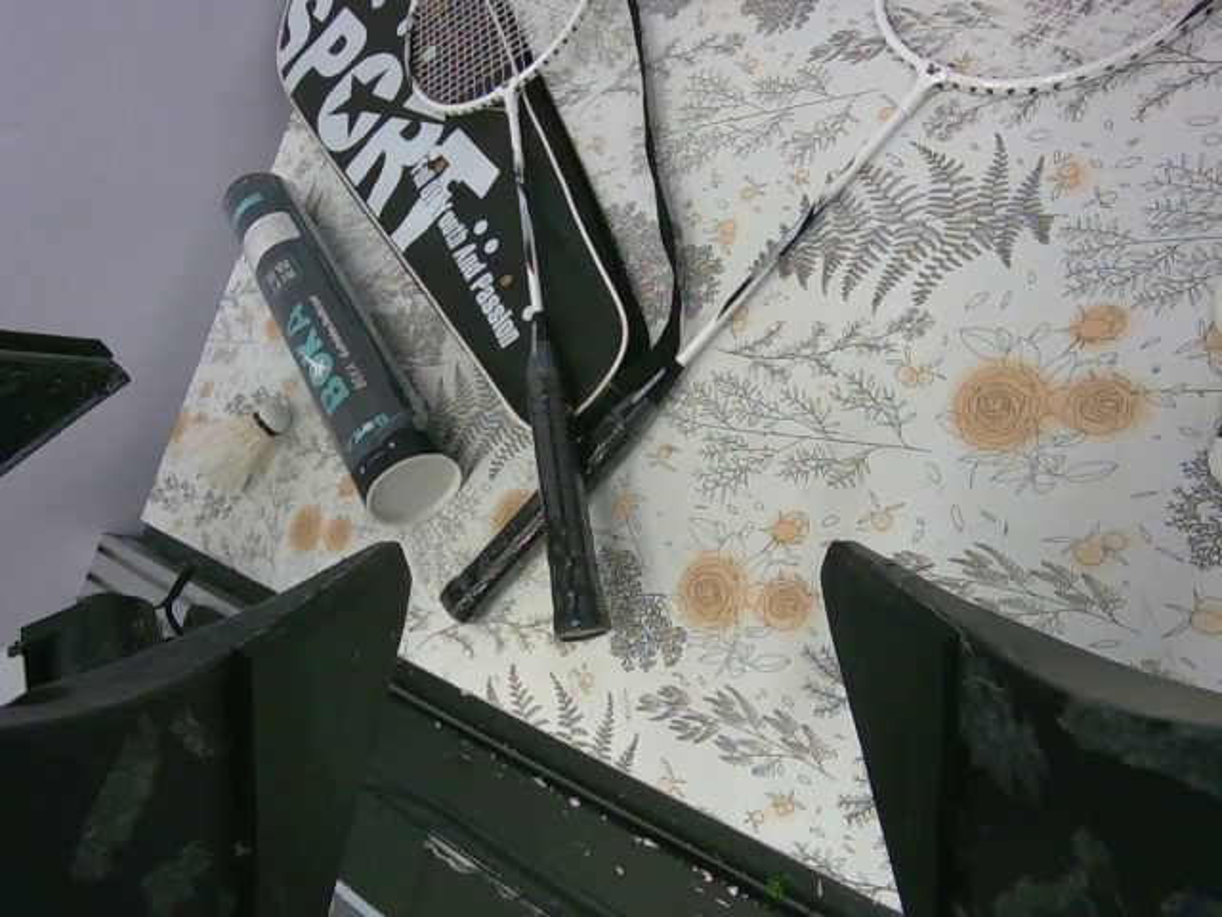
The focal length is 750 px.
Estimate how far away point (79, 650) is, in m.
0.465
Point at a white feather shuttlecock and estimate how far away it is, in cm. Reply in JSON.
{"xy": [226, 449], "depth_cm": 61.8}
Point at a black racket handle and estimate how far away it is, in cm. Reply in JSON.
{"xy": [579, 606], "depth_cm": 39.7}
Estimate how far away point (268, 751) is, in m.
0.093
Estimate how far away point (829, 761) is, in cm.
35.6
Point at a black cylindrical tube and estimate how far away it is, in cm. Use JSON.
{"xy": [405, 478], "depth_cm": 48.7}
